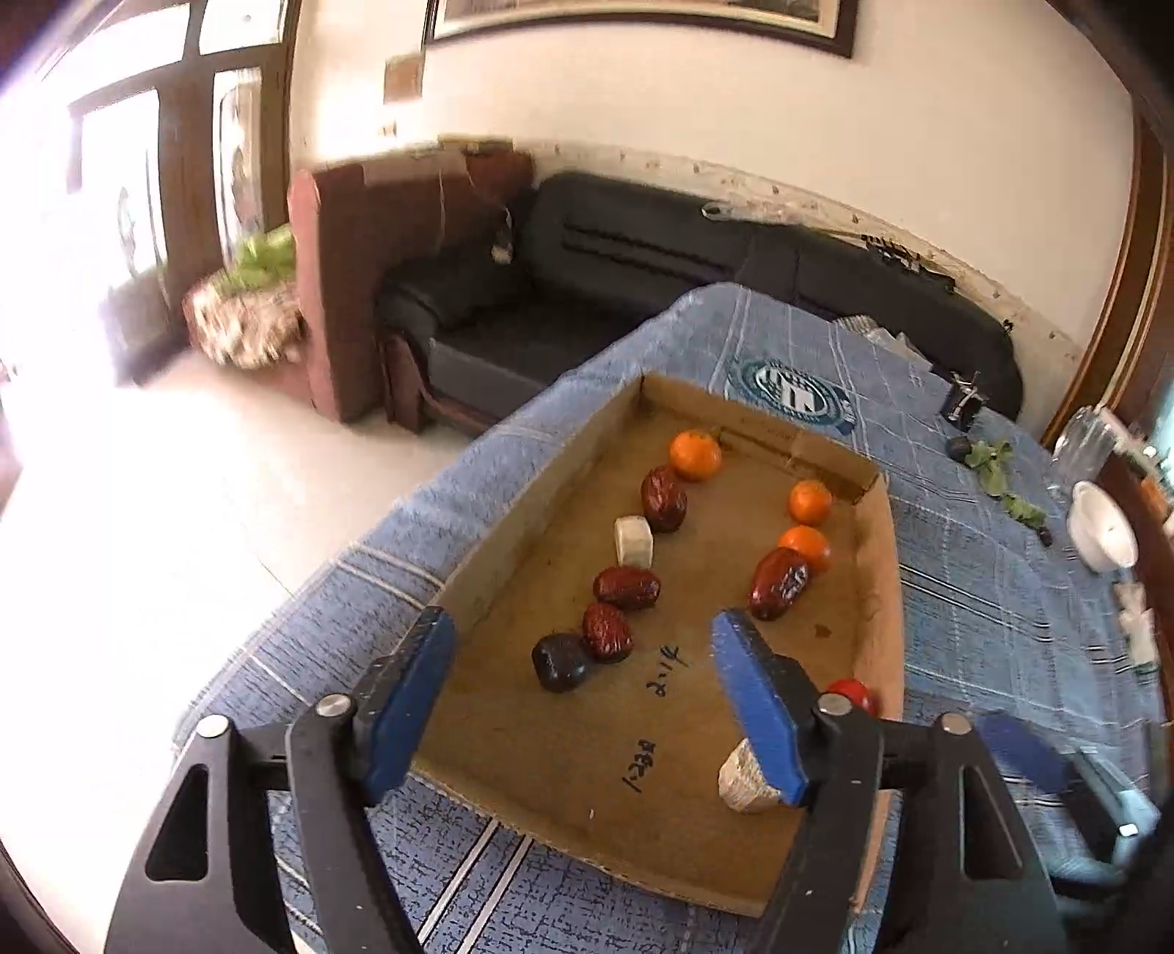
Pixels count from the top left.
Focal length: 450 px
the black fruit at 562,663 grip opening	2.3 cm.
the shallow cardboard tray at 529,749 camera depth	16.2 cm.
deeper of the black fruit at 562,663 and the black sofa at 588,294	The black sofa.
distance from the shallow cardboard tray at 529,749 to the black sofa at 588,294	146.9 cm.
